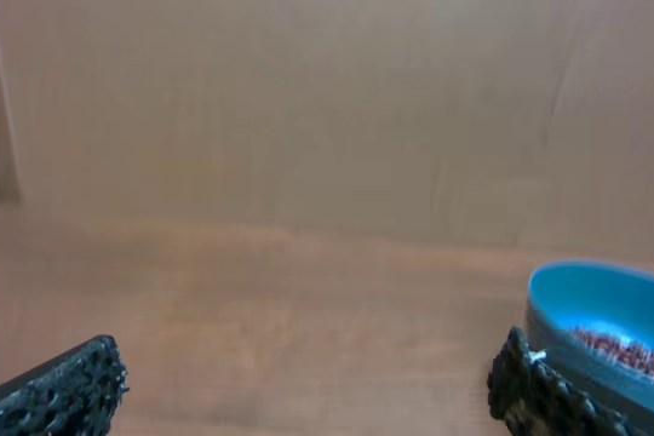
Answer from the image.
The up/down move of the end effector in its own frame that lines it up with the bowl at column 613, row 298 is 16.0 centimetres down.
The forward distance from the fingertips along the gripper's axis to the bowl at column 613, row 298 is 23.2 centimetres.
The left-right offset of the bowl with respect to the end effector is 28.6 centimetres to the right.
